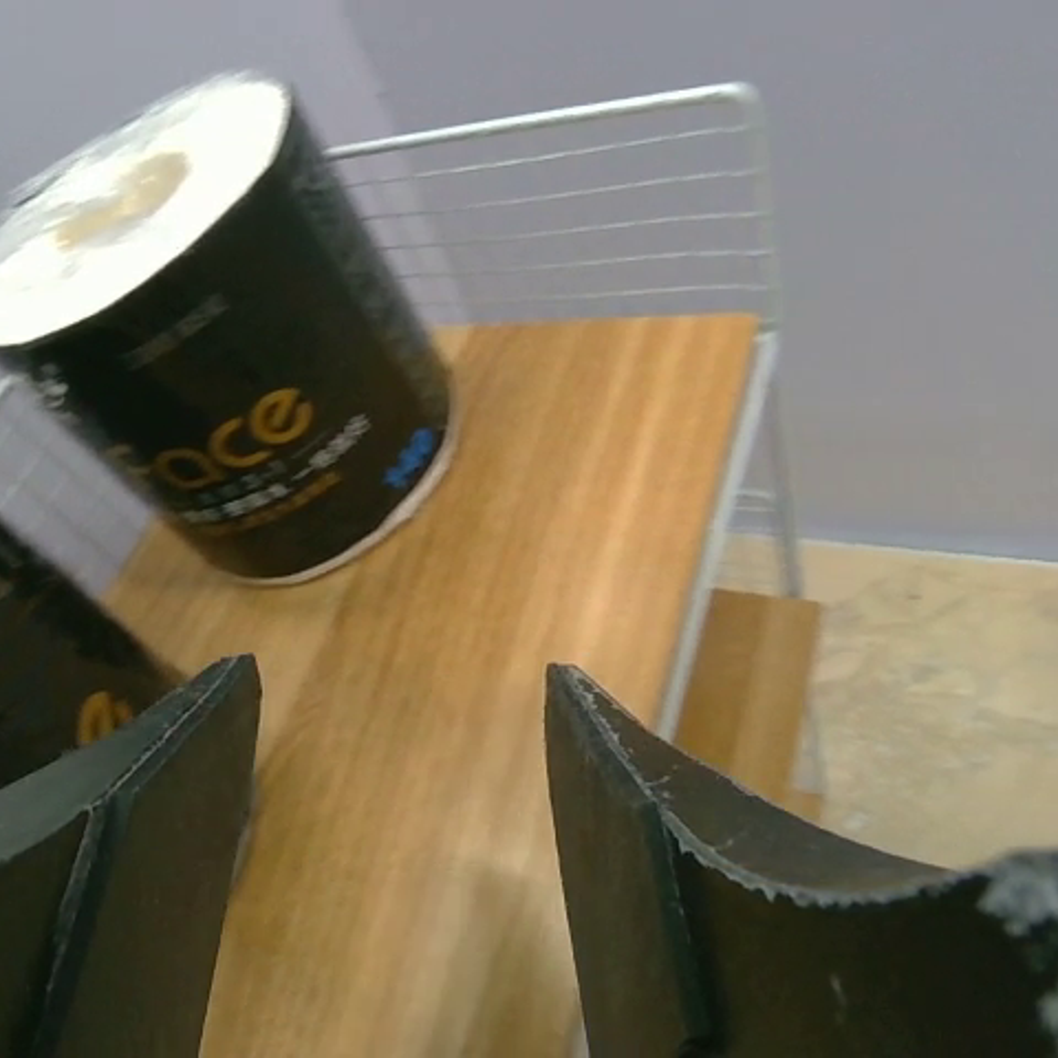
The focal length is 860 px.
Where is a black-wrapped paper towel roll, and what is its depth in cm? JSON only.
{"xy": [190, 287], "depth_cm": 18.5}
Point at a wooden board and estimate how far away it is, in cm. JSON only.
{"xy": [395, 924], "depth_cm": 18.5}
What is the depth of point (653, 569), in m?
0.213
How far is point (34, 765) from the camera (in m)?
0.162
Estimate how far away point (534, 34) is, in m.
0.437
